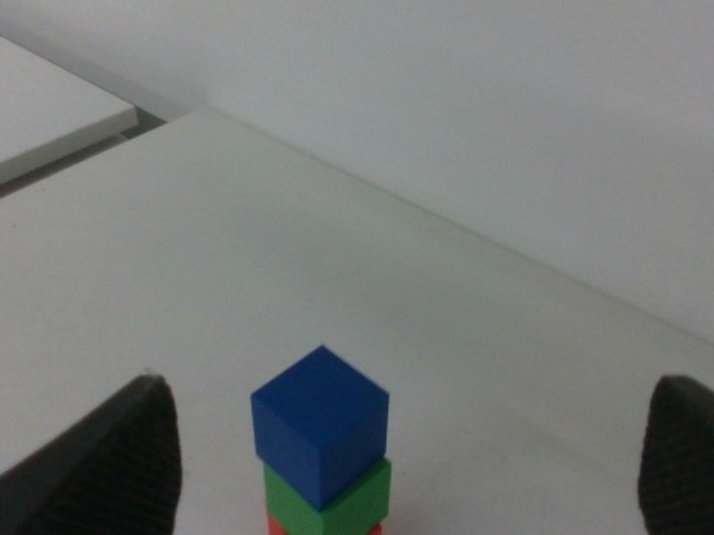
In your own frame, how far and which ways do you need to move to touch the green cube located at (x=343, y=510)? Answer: 22 millimeters left / 201 millimeters down / 220 millimeters forward
